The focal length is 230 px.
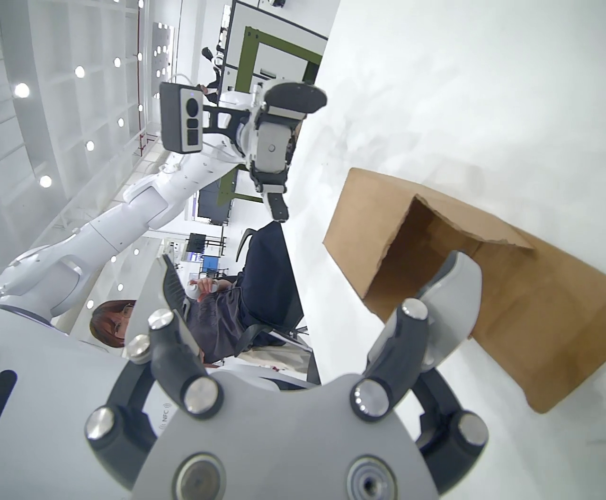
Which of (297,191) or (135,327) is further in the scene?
(297,191)

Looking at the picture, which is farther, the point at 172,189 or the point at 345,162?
the point at 172,189

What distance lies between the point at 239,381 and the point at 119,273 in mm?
6328

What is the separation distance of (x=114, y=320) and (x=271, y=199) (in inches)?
36.86

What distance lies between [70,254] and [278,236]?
49.4 centimetres

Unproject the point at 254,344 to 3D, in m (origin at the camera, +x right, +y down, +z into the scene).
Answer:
(-0.177, 0.451, 0.919)

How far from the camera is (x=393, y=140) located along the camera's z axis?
0.849 feet

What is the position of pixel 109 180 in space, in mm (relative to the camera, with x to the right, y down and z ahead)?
(-4477, -1326, 5141)

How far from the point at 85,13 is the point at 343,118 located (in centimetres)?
654.4

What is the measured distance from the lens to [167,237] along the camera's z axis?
572.8 cm

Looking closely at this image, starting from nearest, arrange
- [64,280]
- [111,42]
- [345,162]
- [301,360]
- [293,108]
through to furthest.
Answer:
[293,108] < [345,162] < [64,280] < [301,360] < [111,42]

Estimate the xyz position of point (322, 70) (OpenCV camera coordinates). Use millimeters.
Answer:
(54, -348, 458)

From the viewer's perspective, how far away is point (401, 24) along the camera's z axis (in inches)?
9.91

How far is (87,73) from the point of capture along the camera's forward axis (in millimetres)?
4059

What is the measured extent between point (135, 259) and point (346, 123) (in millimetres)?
6295

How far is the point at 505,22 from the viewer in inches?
5.84

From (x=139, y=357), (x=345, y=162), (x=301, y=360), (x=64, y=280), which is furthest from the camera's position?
(x=301, y=360)

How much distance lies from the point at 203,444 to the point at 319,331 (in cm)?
36.2

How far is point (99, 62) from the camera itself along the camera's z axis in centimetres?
428.3

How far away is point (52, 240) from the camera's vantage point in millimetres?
3908

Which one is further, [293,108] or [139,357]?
[293,108]

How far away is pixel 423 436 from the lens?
0.218 ft

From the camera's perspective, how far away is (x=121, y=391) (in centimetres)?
6.5
